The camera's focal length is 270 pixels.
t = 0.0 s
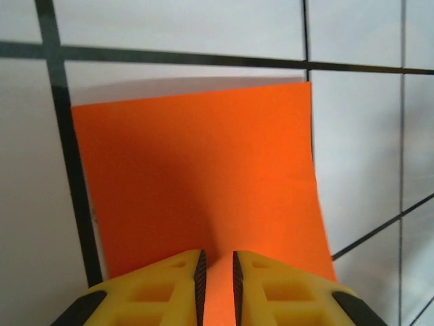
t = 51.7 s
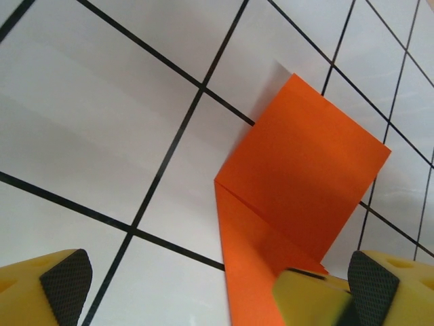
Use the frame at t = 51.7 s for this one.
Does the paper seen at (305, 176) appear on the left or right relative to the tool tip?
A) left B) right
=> B)
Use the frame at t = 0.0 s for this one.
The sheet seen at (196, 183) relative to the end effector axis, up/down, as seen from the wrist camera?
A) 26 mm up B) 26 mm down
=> A)
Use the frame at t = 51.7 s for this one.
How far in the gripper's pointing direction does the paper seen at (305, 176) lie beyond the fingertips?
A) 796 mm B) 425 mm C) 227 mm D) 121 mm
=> D)
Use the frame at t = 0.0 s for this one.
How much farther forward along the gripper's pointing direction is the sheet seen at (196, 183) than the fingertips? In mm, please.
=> 10 mm
